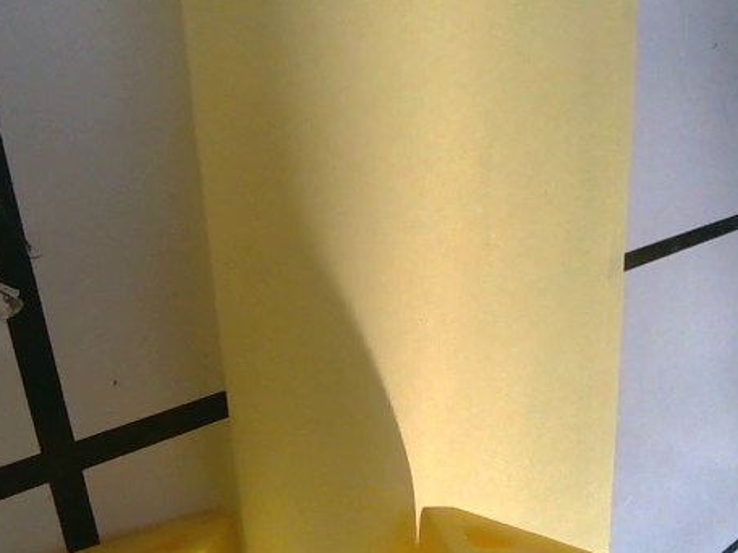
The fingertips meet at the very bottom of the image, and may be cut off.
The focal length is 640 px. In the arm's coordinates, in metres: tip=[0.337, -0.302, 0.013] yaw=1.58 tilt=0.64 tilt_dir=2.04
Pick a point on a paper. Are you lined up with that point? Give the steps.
Paper: pixel (411, 202)
Spot straight below the gripper: (320, 535)
Error right in the image ≈ 0.014 m
Error up in the image ≈ 0.049 m
Image right, in the arm's axes = (cos(yaw), sin(yaw)) = (cos(1.58), sin(1.58)) = (-0.009, 1.000)
Image up, in the arm's axes = (-sin(yaw), cos(yaw)) = (-1.000, -0.009)
Move = error right × image right + error up × image up = 0.014 × (-0.009, 1.000) + 0.049 × (-1.000, -0.009) = (-0.049, 0.014) m
Goal = tip + move = (0.337, -0.302) + (-0.049, 0.014) = (0.288, -0.288) m
Distance to move = √((-0.049)² + 0.014²) = 0.051 m
Lined up (within 0.02 m)? 0.051 ≥ 0.02, so no
